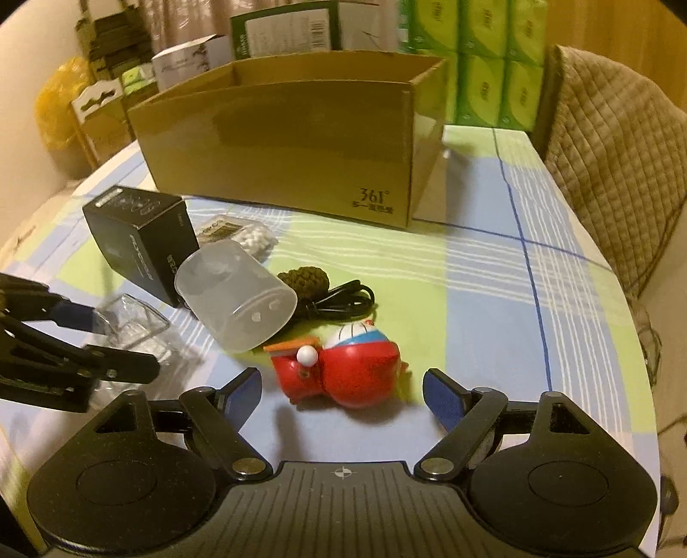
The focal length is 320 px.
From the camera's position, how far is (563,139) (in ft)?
1.48

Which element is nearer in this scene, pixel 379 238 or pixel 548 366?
pixel 548 366

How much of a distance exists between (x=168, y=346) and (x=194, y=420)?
5.25 inches

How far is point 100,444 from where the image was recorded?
0.170 ft

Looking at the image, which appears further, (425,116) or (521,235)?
(521,235)

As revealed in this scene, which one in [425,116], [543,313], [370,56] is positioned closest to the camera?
[543,313]

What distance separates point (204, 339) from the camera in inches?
8.38

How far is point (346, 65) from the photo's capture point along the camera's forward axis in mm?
348

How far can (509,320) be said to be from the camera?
208 mm

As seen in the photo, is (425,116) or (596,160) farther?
(596,160)

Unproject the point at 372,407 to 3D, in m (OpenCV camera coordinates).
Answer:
(0.017, 0.063, 0.175)

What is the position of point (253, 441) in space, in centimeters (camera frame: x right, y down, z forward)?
(-5.1, 8.1, 16.4)

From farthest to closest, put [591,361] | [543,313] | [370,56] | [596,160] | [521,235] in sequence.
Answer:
1. [596,160]
2. [370,56]
3. [521,235]
4. [543,313]
5. [591,361]

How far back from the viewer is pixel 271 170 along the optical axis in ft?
0.91

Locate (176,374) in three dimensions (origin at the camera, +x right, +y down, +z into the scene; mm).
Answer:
(-113, 53, 193)

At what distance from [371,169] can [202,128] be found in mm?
172

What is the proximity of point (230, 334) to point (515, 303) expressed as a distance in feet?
0.65

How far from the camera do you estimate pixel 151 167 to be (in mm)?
334

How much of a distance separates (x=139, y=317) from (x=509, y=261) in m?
0.29

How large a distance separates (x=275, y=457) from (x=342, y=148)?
0.22 m

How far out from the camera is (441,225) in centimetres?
28.0

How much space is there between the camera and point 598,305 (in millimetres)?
209

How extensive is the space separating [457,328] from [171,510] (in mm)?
200
